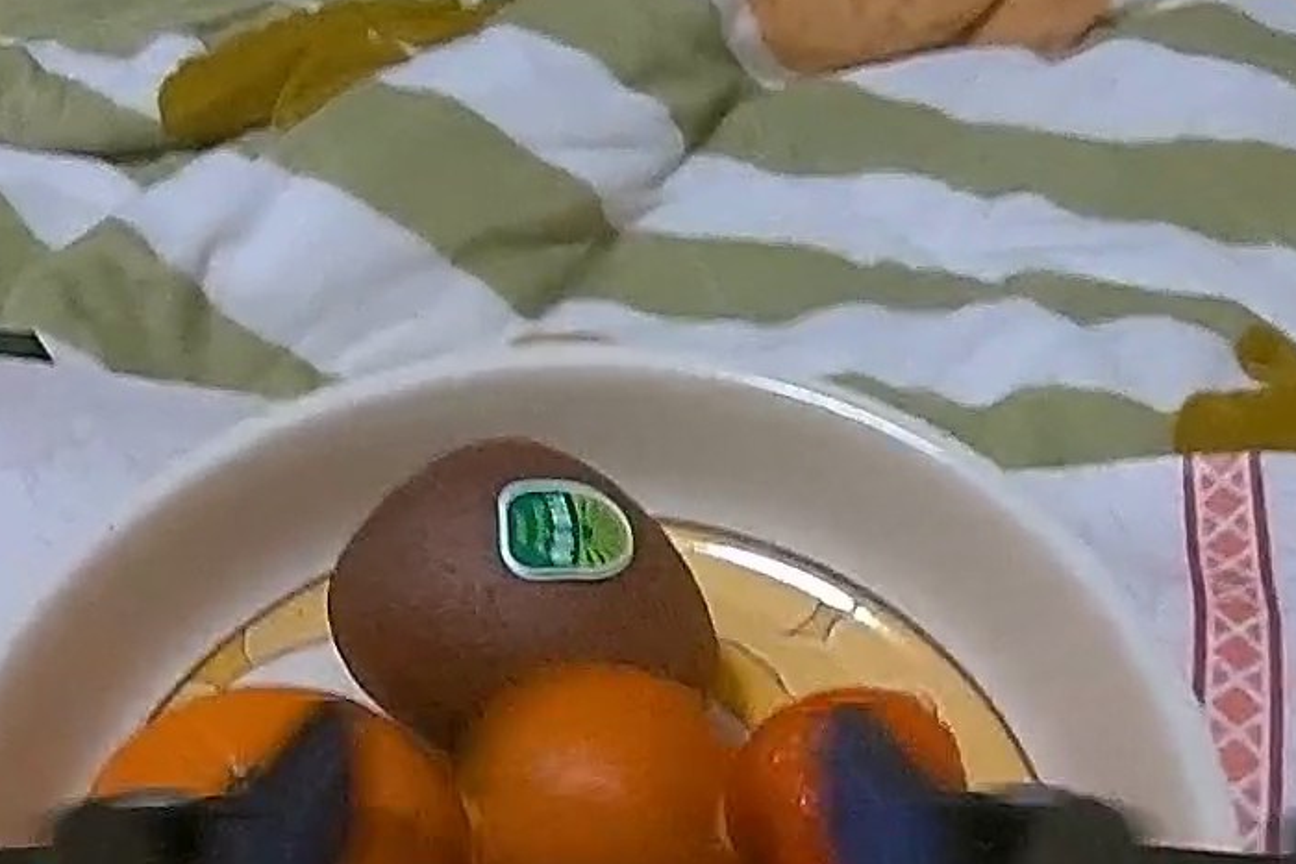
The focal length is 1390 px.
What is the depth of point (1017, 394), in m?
0.462
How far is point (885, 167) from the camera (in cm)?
65.9
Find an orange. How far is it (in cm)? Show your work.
Pixel: (597, 766)
Opposite edges: (470, 821), (722, 792)
Size in pixels = sqrt((722 - 470)^2 + (821 - 792)^2) = 254 px
Real size: about 3.4 cm
Depth = focal length * real size / size in pixels = 1390 * 3.4 / 254 = 18.6 cm
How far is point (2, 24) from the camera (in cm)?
79.1
